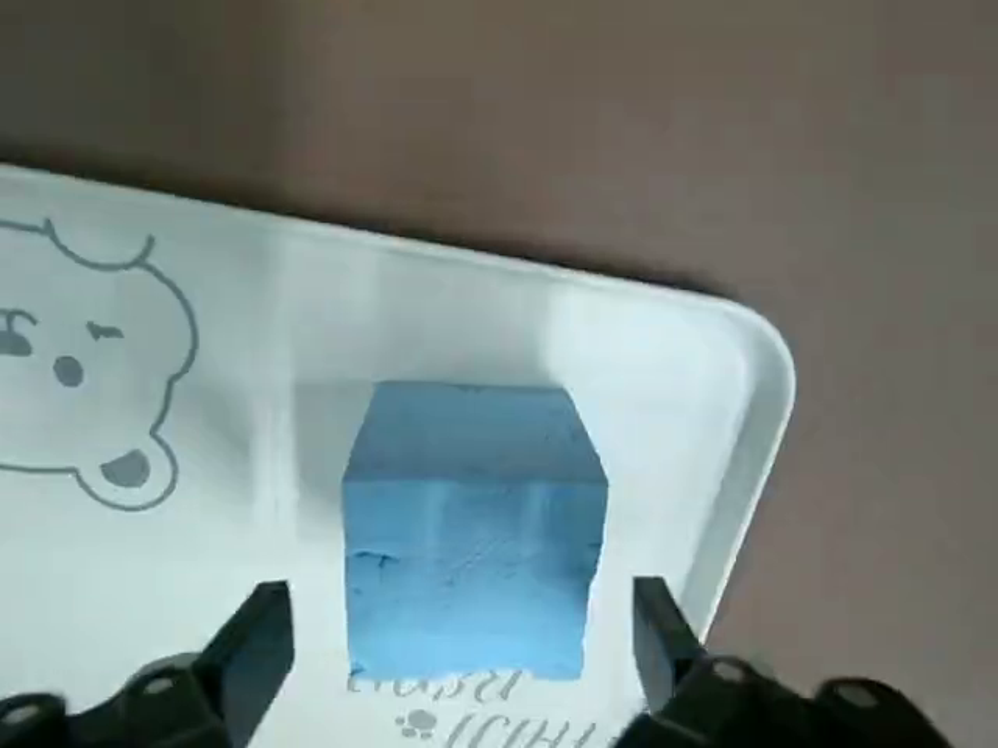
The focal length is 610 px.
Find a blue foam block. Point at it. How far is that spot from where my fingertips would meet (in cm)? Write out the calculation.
Where the fingertips would meet: pixel (467, 588), depth ≈ 15.6 cm
Blue foam block: pixel (473, 522), depth ≈ 15.8 cm
Ahead = object depth − fingertip depth = 15.8 − 15.6 = 0.2 cm
Right of the fingertips ≈ 0.1 cm
Down from the fingertips ≈ -1.6 cm
Distance = √(ahead² + right² + down²) = √(0.2² + 0.1² + (-1.6)²) = 1.6 cm
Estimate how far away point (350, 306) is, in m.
0.198
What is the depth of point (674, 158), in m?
0.184
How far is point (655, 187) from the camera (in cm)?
18.7
